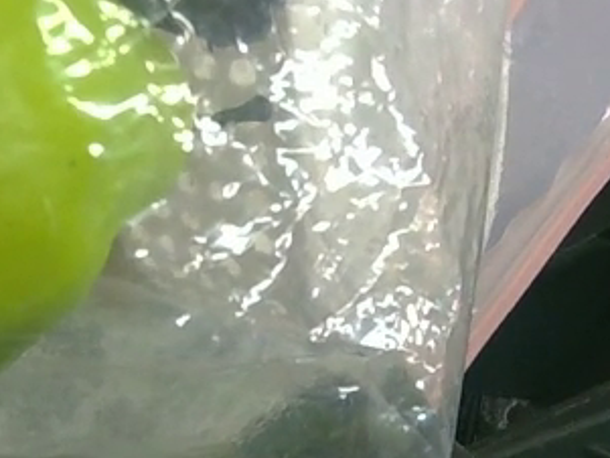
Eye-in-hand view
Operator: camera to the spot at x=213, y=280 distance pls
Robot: 8.9 centimetres
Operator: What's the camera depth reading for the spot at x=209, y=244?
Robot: 8.8 centimetres
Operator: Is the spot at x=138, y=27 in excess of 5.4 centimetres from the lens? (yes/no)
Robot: yes
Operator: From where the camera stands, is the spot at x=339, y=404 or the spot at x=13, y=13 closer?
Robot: the spot at x=13, y=13
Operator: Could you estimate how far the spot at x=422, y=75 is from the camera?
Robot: 9.8 centimetres
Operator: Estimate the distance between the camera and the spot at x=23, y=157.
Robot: 7.4 centimetres
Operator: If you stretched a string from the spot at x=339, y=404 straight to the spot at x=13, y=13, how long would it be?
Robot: 5.3 centimetres
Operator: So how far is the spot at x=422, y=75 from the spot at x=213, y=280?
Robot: 3.6 centimetres
